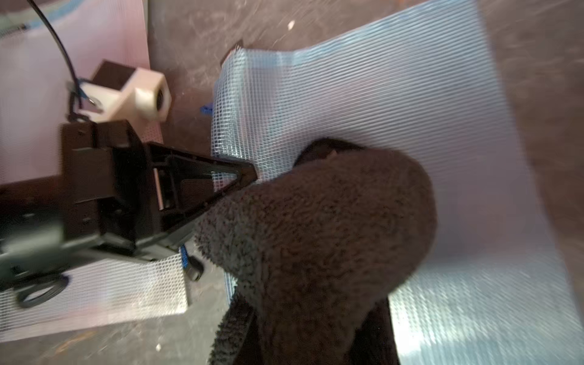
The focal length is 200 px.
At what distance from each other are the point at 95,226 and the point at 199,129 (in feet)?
0.393

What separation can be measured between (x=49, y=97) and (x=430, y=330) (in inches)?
17.81

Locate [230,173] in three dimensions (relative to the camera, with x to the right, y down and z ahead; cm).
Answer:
(-4.7, -0.5, 16.6)

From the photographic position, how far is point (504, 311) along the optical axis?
0.414 feet

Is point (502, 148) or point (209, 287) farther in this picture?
point (209, 287)

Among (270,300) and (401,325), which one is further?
(401,325)

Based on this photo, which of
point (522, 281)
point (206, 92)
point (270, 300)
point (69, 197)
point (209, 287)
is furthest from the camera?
point (206, 92)

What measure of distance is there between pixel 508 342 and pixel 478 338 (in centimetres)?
1.5

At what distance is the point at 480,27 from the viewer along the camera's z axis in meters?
0.147

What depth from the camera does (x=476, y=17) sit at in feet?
0.485

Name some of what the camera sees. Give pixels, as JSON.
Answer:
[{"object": "dark cloth", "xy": [316, 237]}]

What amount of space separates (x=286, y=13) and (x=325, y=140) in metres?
0.120

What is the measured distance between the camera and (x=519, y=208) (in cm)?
13.0

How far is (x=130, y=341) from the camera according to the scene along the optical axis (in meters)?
0.190

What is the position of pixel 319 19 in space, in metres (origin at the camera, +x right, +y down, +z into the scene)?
(0.027, -0.130, 0.178)

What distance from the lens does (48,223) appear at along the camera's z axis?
10.0 cm

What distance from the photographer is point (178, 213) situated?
0.133 metres

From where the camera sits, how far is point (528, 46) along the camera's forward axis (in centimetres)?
13.9
